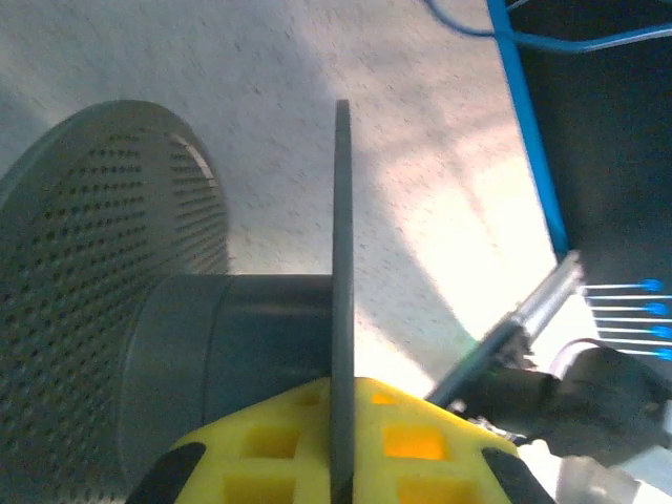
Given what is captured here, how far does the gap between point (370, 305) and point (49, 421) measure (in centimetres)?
25.9

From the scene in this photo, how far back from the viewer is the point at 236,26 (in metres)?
0.283

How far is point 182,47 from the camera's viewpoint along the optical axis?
10.11 inches

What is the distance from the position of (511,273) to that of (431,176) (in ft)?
0.583

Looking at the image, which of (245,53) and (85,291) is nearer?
(85,291)

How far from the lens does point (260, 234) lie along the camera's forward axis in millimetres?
281

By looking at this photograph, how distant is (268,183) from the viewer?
288 millimetres

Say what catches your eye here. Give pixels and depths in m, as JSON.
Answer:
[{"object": "spool", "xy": [106, 263], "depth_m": 0.125}]

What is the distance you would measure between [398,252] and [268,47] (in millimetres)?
197

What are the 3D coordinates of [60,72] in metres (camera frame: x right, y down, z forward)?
(-0.145, -0.094, 0.213)

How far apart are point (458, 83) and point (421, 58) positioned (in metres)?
0.064

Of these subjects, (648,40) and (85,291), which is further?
(648,40)

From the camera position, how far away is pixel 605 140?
0.548m

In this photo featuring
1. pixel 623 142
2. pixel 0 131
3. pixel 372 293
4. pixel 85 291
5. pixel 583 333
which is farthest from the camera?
pixel 583 333

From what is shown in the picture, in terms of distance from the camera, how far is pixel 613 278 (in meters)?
0.602

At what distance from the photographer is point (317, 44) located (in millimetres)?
329

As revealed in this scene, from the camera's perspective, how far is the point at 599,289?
0.622 m

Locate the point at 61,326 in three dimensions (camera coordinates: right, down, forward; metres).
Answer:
(-0.071, 0.019, 0.105)
